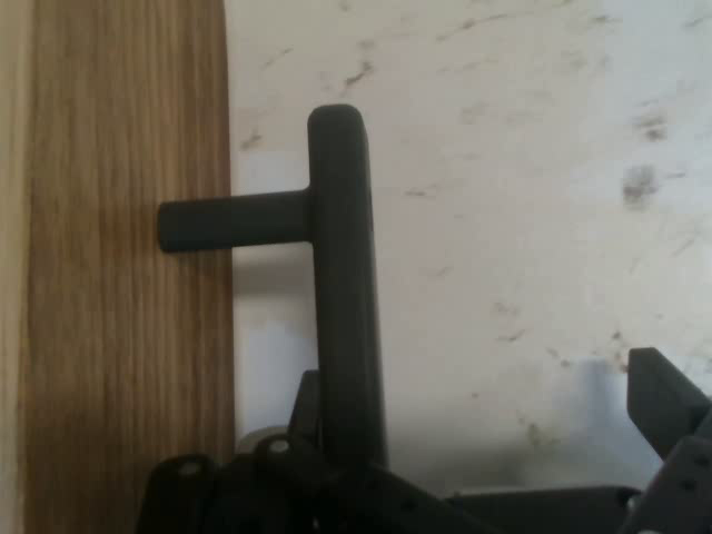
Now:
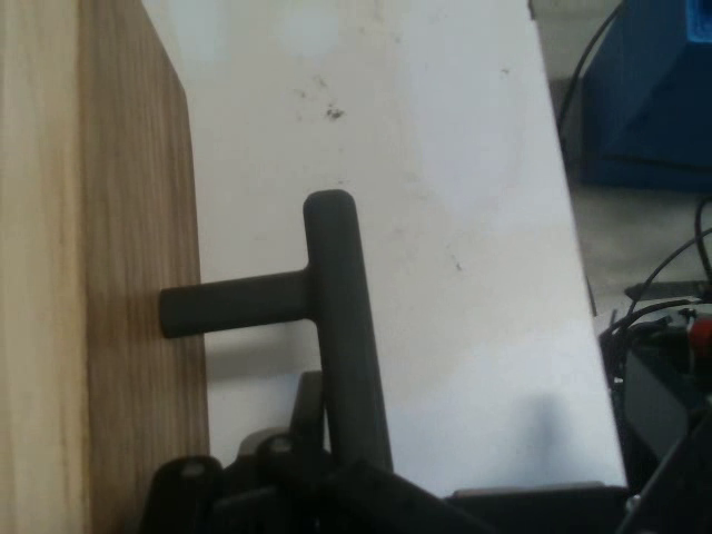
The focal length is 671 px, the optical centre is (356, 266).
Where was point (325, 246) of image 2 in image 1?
moved
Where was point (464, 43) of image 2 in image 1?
out of view
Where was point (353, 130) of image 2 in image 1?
out of view
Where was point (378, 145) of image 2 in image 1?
out of view
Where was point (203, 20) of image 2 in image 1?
out of view
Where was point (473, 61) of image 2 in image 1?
out of view
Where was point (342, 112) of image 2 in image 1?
out of view
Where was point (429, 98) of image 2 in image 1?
out of view
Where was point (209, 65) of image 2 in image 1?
out of view
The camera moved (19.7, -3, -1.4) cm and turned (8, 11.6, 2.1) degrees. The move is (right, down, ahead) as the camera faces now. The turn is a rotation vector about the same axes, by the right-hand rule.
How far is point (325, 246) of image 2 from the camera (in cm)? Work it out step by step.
Same point in image 1: it moved, so can't triangulate
Estimated depth: about 16.3 cm
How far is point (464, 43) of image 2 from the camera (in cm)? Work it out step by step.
Same point in image 1: out of view, so can't triangulate
Estimated depth: about 28.7 cm
